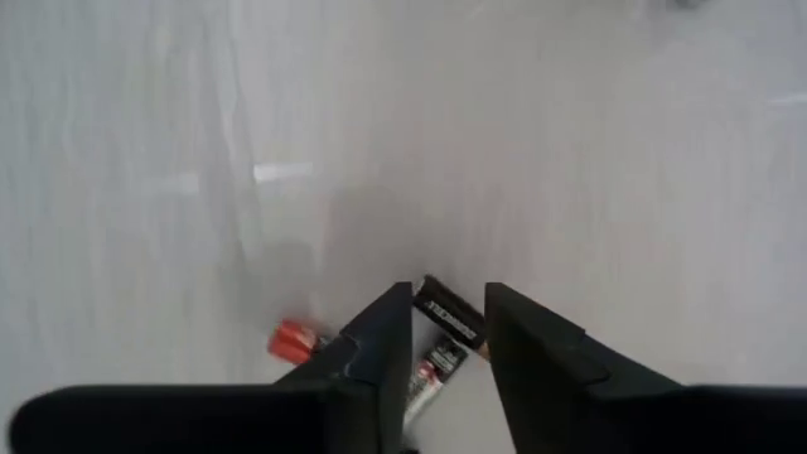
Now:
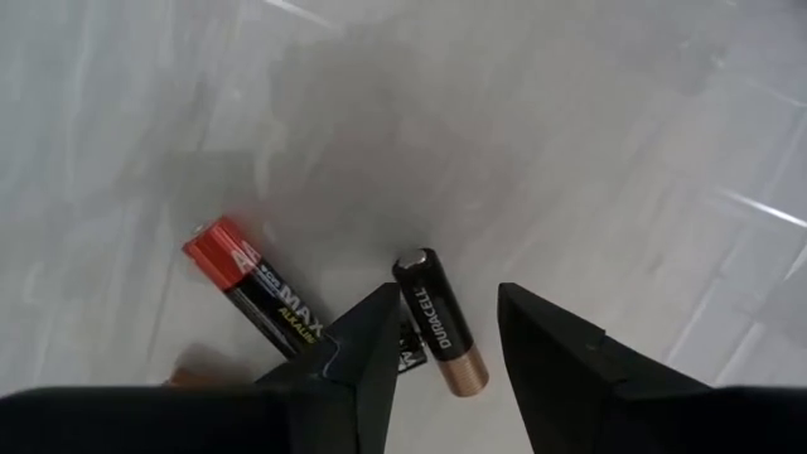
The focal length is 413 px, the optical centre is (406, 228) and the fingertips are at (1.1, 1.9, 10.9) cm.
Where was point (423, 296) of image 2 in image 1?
[434, 307]
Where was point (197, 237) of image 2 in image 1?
[272, 336]
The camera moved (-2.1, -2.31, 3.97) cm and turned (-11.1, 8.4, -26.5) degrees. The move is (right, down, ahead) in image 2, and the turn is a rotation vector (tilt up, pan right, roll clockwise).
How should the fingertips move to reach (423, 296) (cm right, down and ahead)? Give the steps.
Match in image 1: (434, 307)
Lens distortion: small
Without the rotation = (434, 307) rotated by (11.1, -8.4, 26.5) degrees = (356, 219)
Shift in y = 219 − 296 = -77 px
Pixels from centre = 219 − 228 = -9 px
Depth = (focal length × move down − pixels from centre × move ahead) / shift = (413 × (-2.31) − (-9) × 3.97) / (-77) = (-954.03 − (-35.73)) / (-77) = -918.3 / (-77) = 11.9 cm
Right of the camera = (x − centre x) × depth / focal length = (423 − 406) × 11.9 / 413 = 0.5 cm
Down from the camera = (y − centre y) × depth / focal length = (296 − 228) × 11.9 / 413 = 2.0 cm
From the fingertips = (right, down, depth) − fingertips = (0.5, 2.0, 11.9) − (1.1, 1.9, 10.9) = (-0.6, 0.1, 1.0) cm
Between the fingers? maybe
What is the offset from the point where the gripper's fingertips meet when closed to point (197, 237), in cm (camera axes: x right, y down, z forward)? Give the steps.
Match in image 1: (272, 336)
Lens distortion: small
Without the rotation = (272, 336) rotated by (11.1, -8.4, 26.5) degrees = (188, 173)
Shift in y = 173 − 237 = -64 px
Pixels from centre = 173 − 228 = -55 px
Depth = (focal length × move down − pixels from centre × move ahead) / shift = (413 × (-2.31) − (-55) × 3.97) / (-64) = (-954.03 − (-218.35)) / (-64) = -735.68 / (-64) = 11.5 cm
Right of the camera = (x − centre x) × depth / focal length = (197 − 406) × 11.5 / 413 = -5.8 cm
Down from the camera = (y − centre y) × depth / focal length = (237 − 228) × 11.5 / 413 = 0.3 cm
From the fingertips = (right, down, depth) − fingertips = (-5.8, 0.3, 11.5) − (1.1, 1.9, 10.9) = (-6.9, -1.6, 0.6) cm
Between the fingers? no
